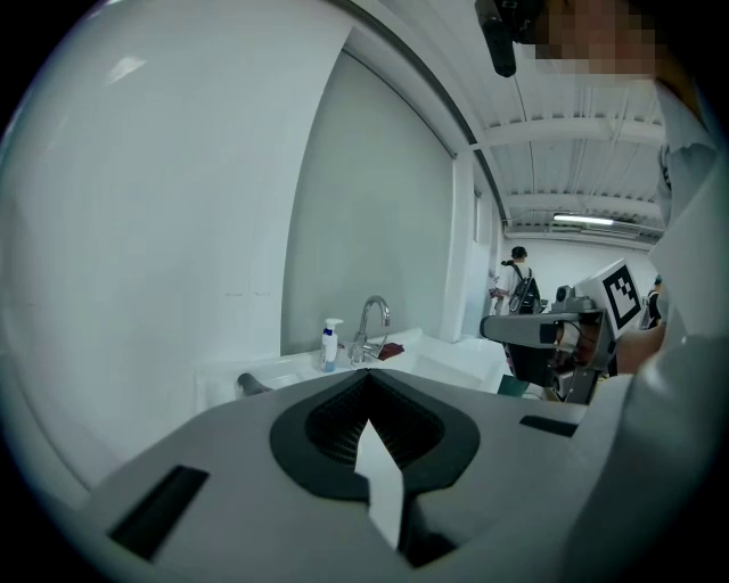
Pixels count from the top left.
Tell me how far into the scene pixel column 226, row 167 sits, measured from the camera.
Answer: About 31.6 centimeters
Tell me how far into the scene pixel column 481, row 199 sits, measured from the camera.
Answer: About 225.7 centimeters
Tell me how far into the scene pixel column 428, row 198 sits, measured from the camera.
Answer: About 124.9 centimeters
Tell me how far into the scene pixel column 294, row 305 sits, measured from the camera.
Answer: About 64.5 centimeters
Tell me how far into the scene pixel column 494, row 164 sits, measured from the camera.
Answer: About 162.2 centimeters
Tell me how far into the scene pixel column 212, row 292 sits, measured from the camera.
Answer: About 34.8 centimeters
